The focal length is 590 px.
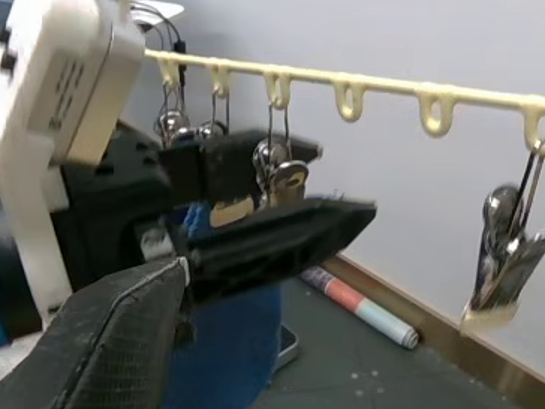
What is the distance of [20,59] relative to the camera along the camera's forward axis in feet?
0.487

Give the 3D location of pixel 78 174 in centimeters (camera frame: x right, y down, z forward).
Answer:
(-5.4, -0.8, 17.4)

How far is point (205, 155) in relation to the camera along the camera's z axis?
0.225m

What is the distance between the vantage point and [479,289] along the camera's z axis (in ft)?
0.520

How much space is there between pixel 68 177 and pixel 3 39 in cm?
3.9

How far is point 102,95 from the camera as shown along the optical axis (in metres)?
0.152

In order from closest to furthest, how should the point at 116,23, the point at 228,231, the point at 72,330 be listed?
1. the point at 72,330
2. the point at 116,23
3. the point at 228,231

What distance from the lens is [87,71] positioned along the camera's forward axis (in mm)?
145

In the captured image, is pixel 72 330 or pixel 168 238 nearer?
pixel 72 330

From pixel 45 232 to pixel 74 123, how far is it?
0.032m

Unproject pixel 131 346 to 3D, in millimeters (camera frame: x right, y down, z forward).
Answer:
(-19, 19, 81)

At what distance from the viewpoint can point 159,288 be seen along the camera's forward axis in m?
0.094

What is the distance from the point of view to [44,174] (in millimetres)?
160

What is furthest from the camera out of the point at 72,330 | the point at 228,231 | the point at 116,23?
the point at 228,231

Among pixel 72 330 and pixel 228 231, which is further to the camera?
pixel 228 231

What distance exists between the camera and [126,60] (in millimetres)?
148

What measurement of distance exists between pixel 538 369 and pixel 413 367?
238 millimetres

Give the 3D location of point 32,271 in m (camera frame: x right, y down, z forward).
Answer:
(-0.065, 0.018, 0.167)

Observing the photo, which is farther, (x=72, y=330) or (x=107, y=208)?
(x=107, y=208)

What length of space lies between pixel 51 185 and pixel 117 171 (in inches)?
0.81

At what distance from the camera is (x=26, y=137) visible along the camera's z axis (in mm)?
152

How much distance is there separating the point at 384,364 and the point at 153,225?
1052 mm

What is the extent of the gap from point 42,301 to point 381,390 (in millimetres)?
1024
